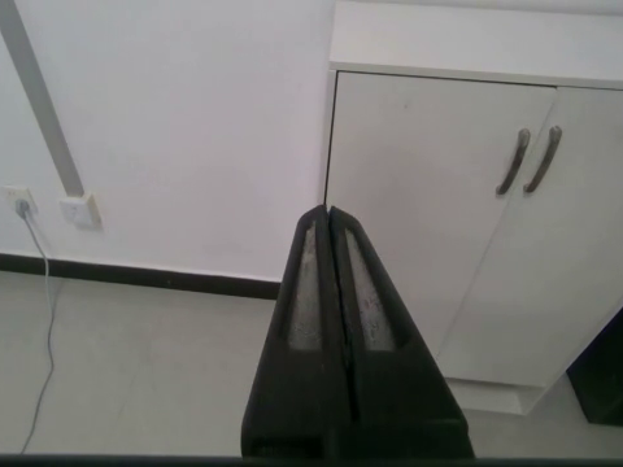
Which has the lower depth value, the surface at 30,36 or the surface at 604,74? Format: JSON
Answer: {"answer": "surface at 604,74"}
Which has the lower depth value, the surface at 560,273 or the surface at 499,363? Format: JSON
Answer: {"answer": "surface at 560,273"}
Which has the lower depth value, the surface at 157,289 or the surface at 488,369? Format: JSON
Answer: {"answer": "surface at 488,369"}
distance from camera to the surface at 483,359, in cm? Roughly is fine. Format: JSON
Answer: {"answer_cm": 80}
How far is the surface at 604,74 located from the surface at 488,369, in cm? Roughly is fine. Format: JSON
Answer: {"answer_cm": 56}
